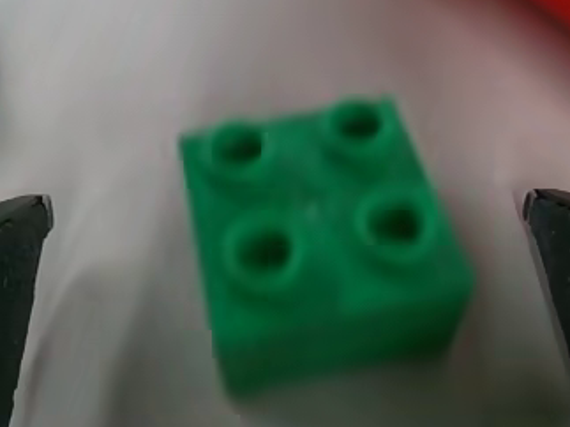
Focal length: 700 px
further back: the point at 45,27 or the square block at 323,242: the point at 45,27
